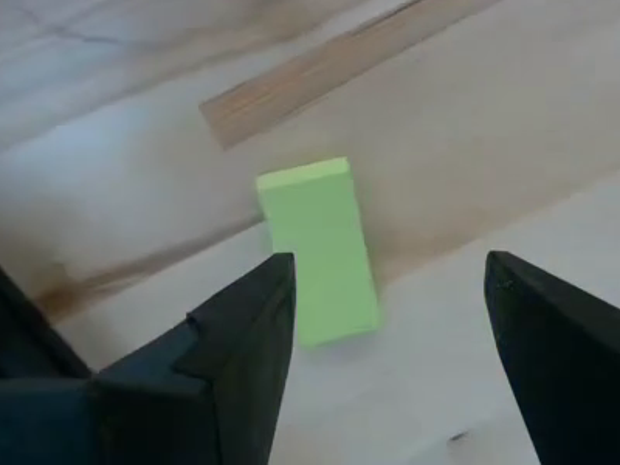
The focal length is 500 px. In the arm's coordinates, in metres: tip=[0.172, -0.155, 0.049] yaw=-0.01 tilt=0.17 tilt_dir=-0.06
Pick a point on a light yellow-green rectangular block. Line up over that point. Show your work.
Light yellow-green rectangular block: pixel (320, 251)
Going straight down, the gripper lands at: (350, 183)
Error right in the picture ≈ -0.011 m
Error up in the picture ≈ -0.023 m
Picture right, in the arm's axes = (cos(yaw), sin(yaw)) = (cos(-0.01), sin(-0.01)) = (1.000, -0.010)
Picture up, in the arm's axes = (-sin(yaw), cos(yaw)) = (0.010, 1.000)
Move = error right · picture right + error up · picture up = -0.011 · (1.000, -0.010) + (-0.023) · (0.010, 1.000) = (-0.011, -0.023) m
Goal = tip + move = (0.172, -0.155) + (-0.011, -0.023) = (0.161, -0.178) m
Length of the move = √((-0.011)² + (-0.023)²) = 0.025 m
Lined up before the move (within 0.02 m)? 0.025 ≥ 0.02, so no
